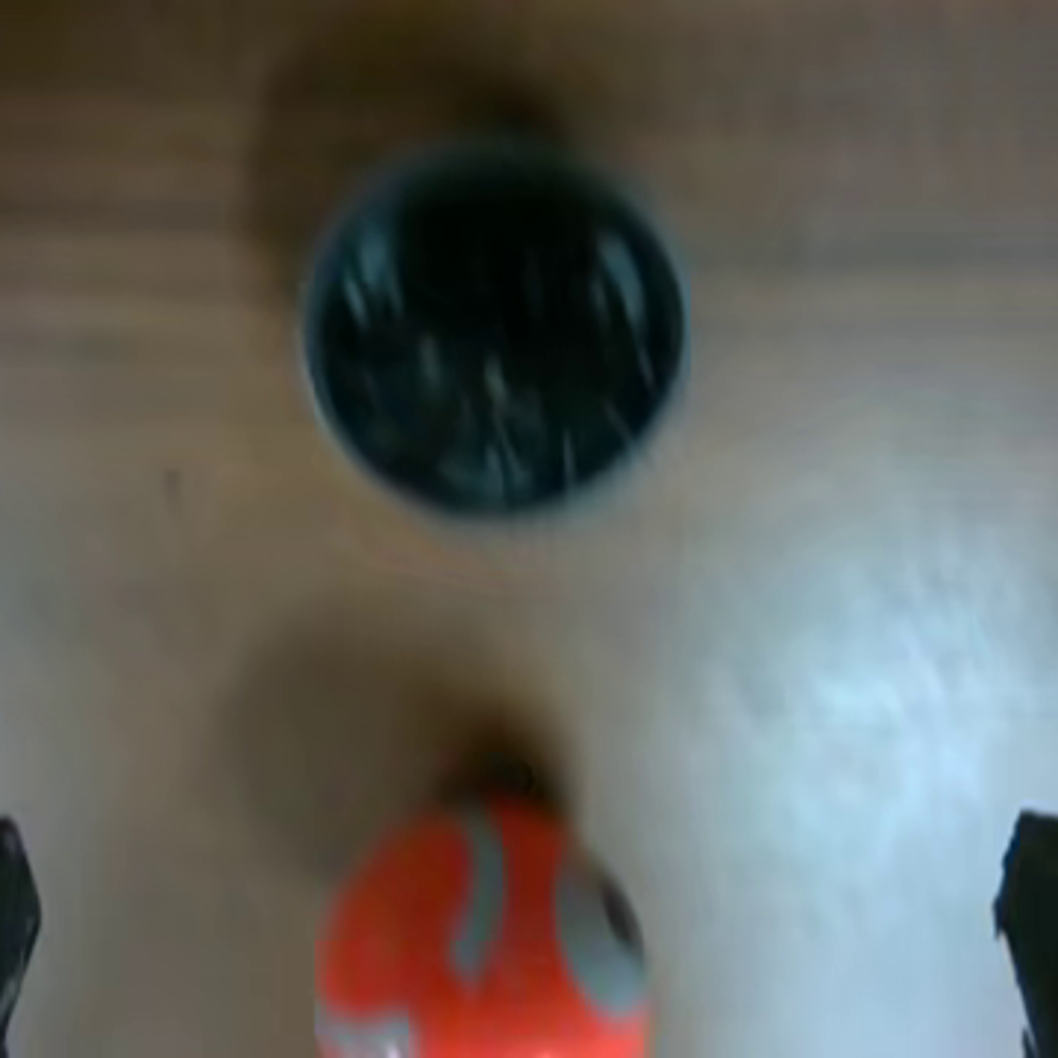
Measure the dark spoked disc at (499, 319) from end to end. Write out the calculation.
Actual size ≈ 4.9 cm
Opposite edges: (361, 458), (621, 198)
Apparent size = sqrt((621 - 361)^2 + (458 - 198)^2) = 368 px
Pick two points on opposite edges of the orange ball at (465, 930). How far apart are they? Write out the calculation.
Actual size ≈ 5.1 cm
Opposite edges: (327, 930), (633, 930)
Apparent size = 633 - 327 = 306 px
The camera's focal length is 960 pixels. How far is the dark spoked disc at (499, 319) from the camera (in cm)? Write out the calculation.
Distance from the camera = focal length * actual size / apparent size = 960 * 4.9 / 368 = 12.8 cm
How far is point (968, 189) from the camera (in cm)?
14.0
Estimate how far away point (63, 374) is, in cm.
15.2
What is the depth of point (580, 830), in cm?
18.9
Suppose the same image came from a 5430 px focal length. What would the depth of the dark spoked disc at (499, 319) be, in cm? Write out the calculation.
Distance from the camera = focal length * actual size / apparent size = 5430 * 4.9 / 368 = 72.3 cm
